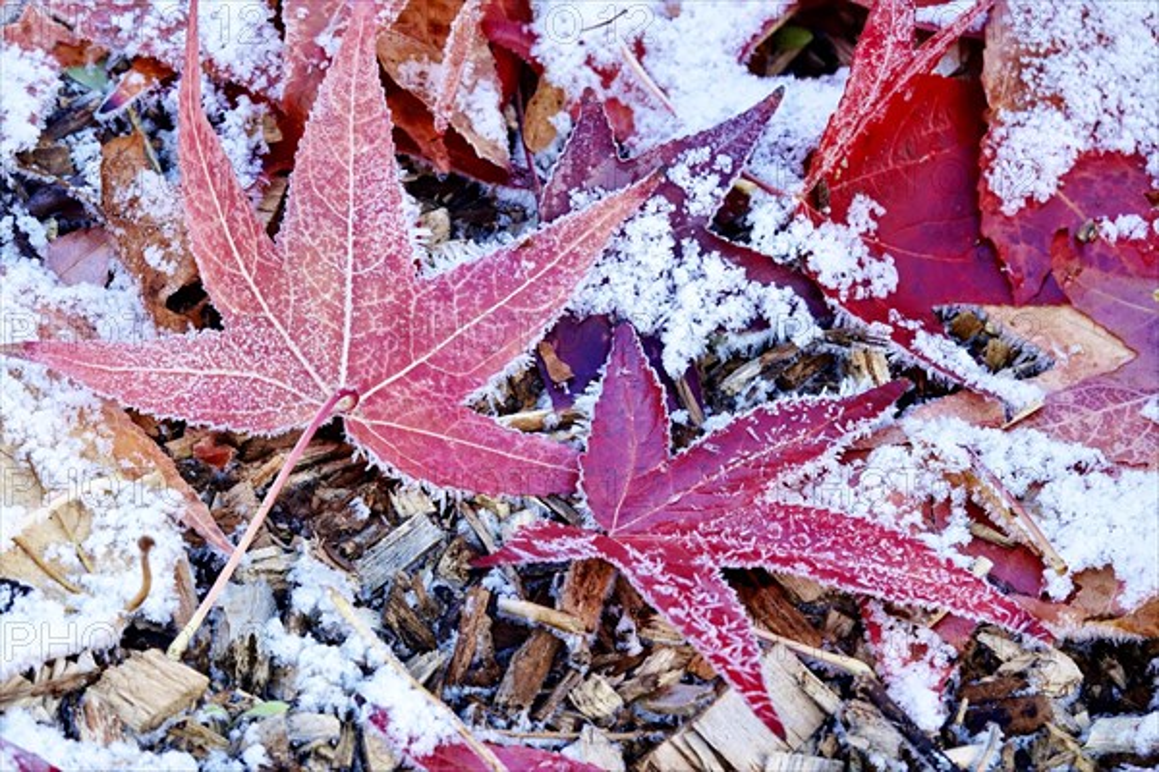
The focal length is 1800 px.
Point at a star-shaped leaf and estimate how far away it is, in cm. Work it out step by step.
Location: (736, 518)
Edges: (582, 471), (1034, 622)
Span in pixels = √((1034 − 582)² + (622 − 471)²) = 477 px
Real span ≈ 9.2 cm
Distance from the camera = focal length × real span ÷ span in pixels = 1800 × 9.2 ÷ 477 = 34.7 cm
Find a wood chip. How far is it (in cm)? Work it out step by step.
Location: (149, 689)
Edges: (93, 693), (207, 684)
Span in pixels = √((207 − 93)² + (693 − 684)²) = 114 px
Real span ≈ 2.2 cm
Distance from the camera = focal length × real span ÷ span in pixels = 1800 × 2.2 ÷ 114 = 34.7 cm
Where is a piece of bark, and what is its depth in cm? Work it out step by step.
Location: (545, 643)
Edges: (503, 705), (605, 564)
Span in pixels = √((605 − 503)² + (705 − 564)²) = 174 px
Real span ≈ 3.5 cm
Distance from the camera = focal length × real span ÷ span in pixels = 1800 × 3.5 ÷ 174 = 36.2 cm
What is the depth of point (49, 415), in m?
0.355
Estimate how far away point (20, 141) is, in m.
0.392
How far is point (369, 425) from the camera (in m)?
0.354
